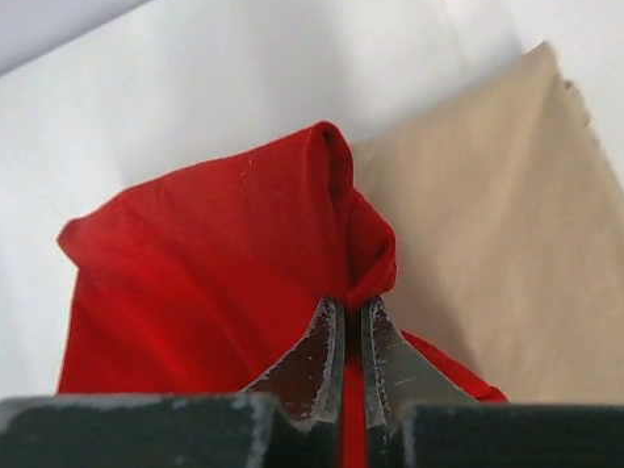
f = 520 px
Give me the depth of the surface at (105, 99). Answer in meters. 0.445 m
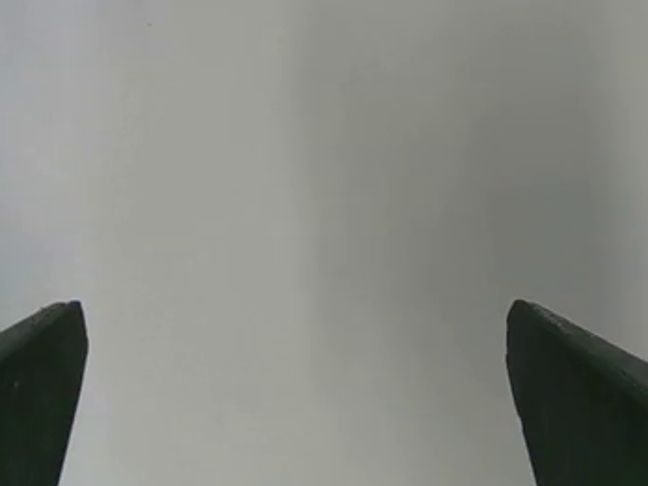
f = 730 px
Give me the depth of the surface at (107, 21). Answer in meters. 0.508 m
